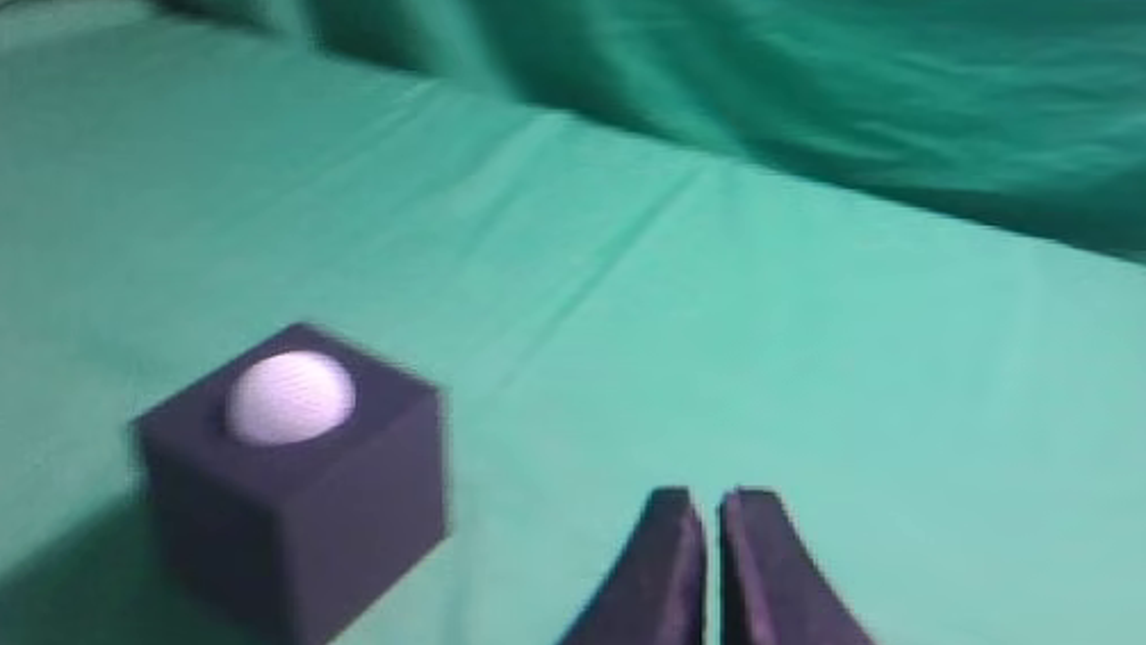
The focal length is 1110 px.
Q1. Could a parallel gripper set to 0.061 m close around the cube?
A1. No.

Q2. Let me check the distance from the ball at (290, 395) to the cube at (299, 502). A rough figure will do.
A2. Roughly 0.04 m.

